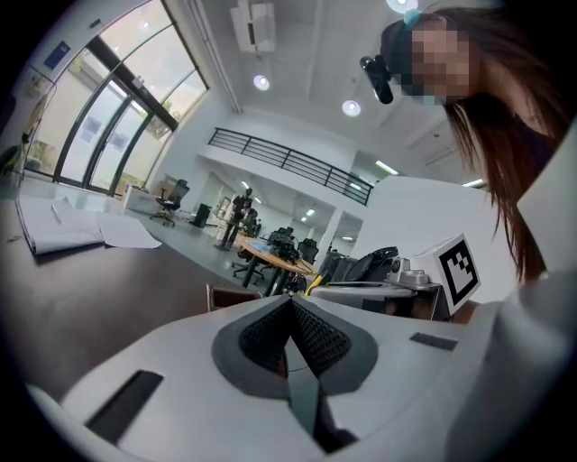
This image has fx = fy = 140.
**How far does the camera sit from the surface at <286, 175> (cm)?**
The depth of the surface at <286, 175> is 392.7 centimeters.

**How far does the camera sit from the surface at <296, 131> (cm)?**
The depth of the surface at <296, 131> is 410.6 centimeters.

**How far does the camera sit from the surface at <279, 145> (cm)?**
The depth of the surface at <279, 145> is 403.7 centimeters.

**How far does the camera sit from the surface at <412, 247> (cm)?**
The depth of the surface at <412, 247> is 188.6 centimeters.

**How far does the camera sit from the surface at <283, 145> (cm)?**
The depth of the surface at <283, 145> is 408.7 centimeters.

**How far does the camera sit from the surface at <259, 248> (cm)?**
The depth of the surface at <259, 248> is 120.0 centimeters.

